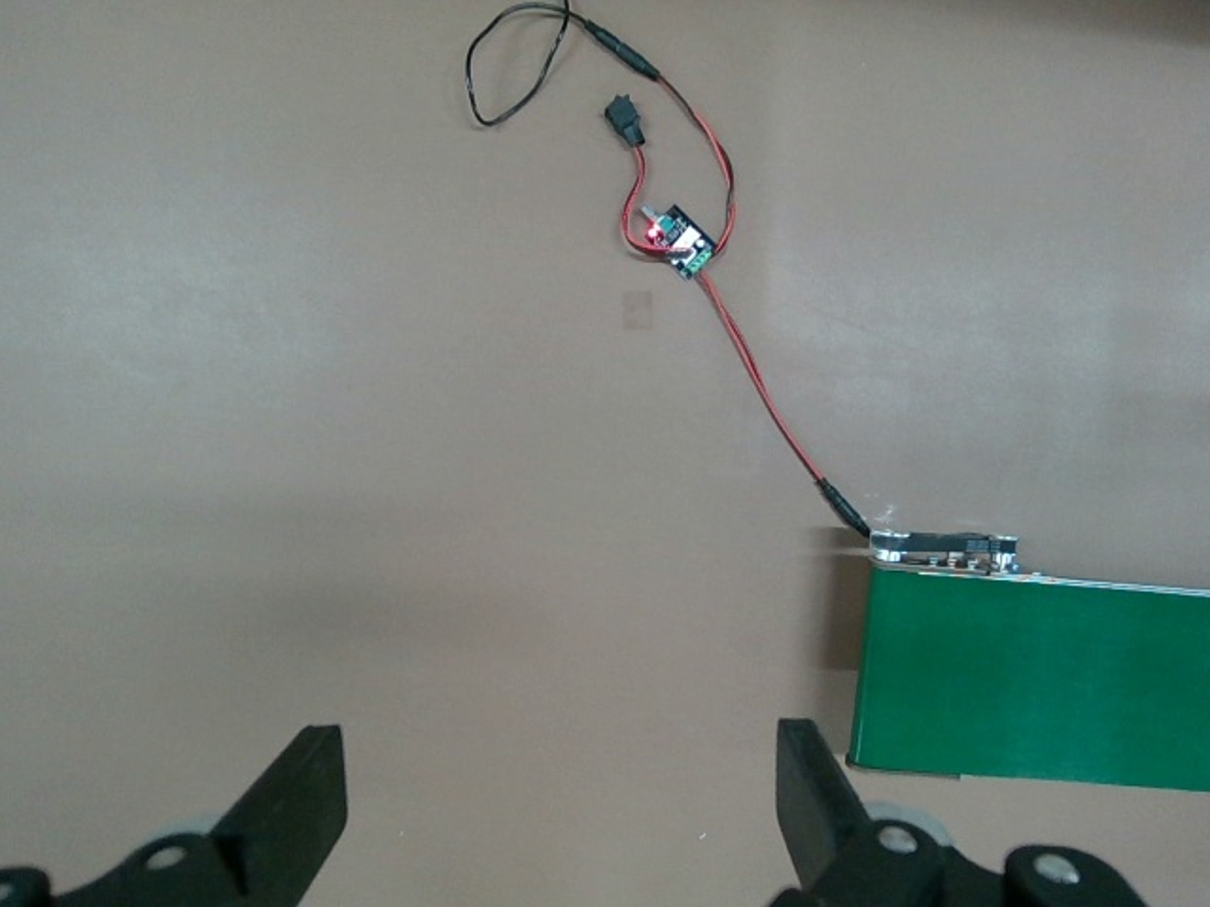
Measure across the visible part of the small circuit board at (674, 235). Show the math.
True size ≈ 6.6 cm
Edges: (645, 206), (704, 265)
Size in pixels = √((704 − 645)² + (265 − 206)²) = 83 px
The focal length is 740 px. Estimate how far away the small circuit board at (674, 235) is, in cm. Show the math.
Depth = focal length × true size / size in pixels = 740 × 6.6 / 83 = 58.8 cm
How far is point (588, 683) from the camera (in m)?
0.60
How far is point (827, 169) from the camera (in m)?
0.57
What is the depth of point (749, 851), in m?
0.61
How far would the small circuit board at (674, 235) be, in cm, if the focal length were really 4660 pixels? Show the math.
Depth = focal length × true size / size in pixels = 4660 × 6.6 / 83 = 370.6 cm
